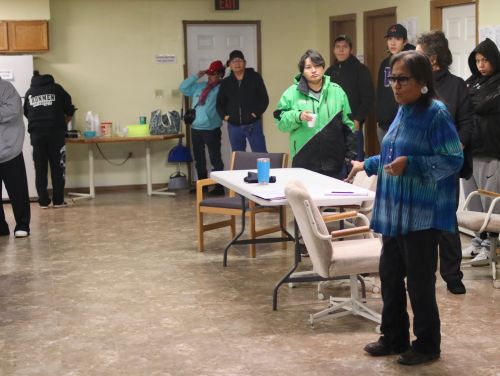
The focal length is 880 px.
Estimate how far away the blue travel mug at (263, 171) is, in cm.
572.3
